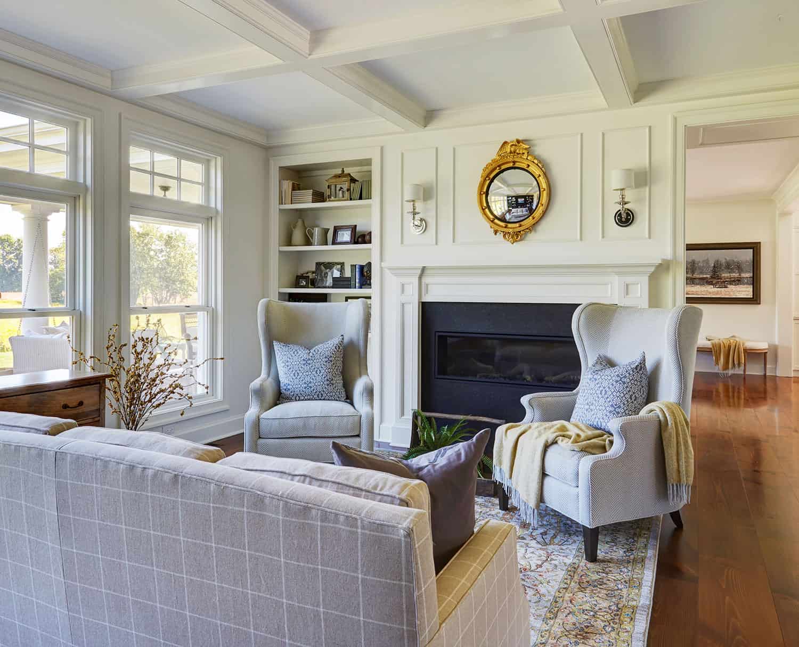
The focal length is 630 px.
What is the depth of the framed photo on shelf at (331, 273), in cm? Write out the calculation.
Edge pixels: (314, 272), (345, 272)
True span ≈ 27.3 cm
Span in pixels = 345 − 314 = 31 px
Distance = focal length × true span / span in pixels = 630 × 27.3 / 31 = 554.8 cm
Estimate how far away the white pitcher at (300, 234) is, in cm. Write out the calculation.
Edge pixels: (298, 219), (300, 246)
True span ≈ 24.6 cm
Span in pixels = √((300 − 298)² + (246 − 219)²) = 27 px
Distance = focal length × true span / span in pixels = 630 × 24.6 / 27 = 574.0 cm
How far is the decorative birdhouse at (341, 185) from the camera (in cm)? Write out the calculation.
Edge pixels: (325, 180), (358, 180)
True span ≈ 28.4 cm
Span in pixels = 358 − 325 = 33 px
Distance = focal length × true span / span in pixels = 630 × 28.4 / 33 = 542.2 cm
